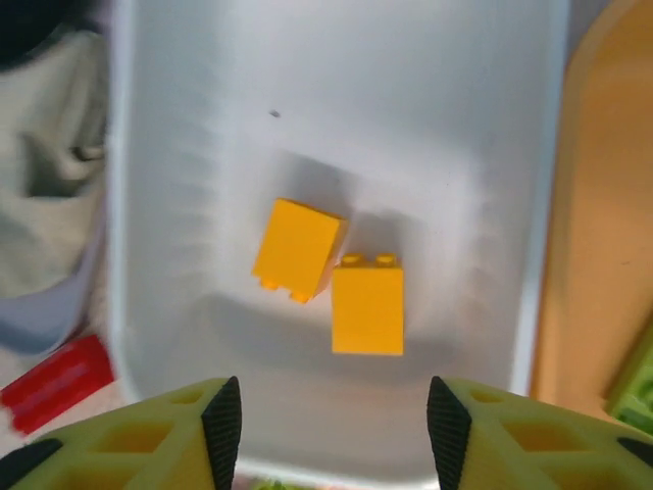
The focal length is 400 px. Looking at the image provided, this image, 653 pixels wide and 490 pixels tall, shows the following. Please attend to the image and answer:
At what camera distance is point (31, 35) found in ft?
0.703

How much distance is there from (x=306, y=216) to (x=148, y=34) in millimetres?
109

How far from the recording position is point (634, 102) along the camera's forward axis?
0.586 ft

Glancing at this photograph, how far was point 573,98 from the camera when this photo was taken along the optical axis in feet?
0.598

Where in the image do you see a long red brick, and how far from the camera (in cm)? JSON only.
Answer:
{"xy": [56, 384], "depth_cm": 22.6}

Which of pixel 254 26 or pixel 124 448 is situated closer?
pixel 124 448

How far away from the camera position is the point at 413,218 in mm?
200

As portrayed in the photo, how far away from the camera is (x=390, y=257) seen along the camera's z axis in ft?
0.581

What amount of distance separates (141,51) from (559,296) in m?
0.223

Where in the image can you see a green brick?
[638, 393]

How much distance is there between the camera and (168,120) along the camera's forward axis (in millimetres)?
195

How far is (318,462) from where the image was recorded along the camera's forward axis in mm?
154

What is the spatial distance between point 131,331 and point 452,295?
0.150 meters

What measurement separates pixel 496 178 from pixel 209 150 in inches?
5.78

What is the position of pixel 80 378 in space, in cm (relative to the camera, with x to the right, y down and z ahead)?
(-14.1, 7.3, 22.5)

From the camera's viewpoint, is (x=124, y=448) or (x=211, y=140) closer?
(x=124, y=448)

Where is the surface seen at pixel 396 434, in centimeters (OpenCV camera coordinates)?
(2.9, 7.8, 16.8)

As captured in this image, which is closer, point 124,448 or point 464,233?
point 124,448

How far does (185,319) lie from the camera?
0.204 metres
